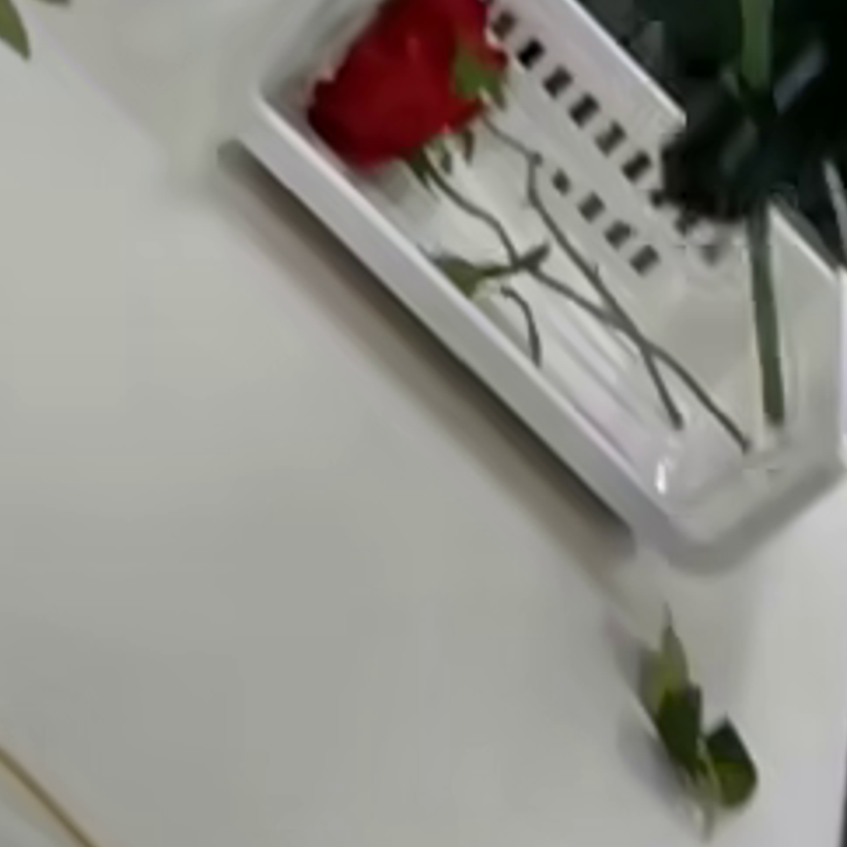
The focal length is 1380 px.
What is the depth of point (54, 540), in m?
0.476
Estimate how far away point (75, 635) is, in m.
0.458
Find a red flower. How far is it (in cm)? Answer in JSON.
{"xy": [432, 57], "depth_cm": 74.1}
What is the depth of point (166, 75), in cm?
70.7
